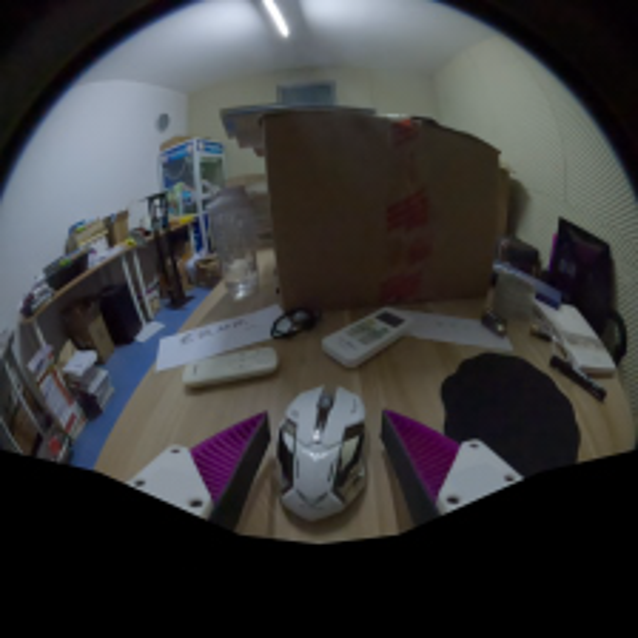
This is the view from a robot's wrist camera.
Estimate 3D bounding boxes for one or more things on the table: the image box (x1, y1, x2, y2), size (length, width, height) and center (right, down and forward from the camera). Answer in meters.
- white computer mouse: [276, 387, 365, 521]; [0.108, 0.062, 0.042]; [0.002, 0.102, 0.170] m

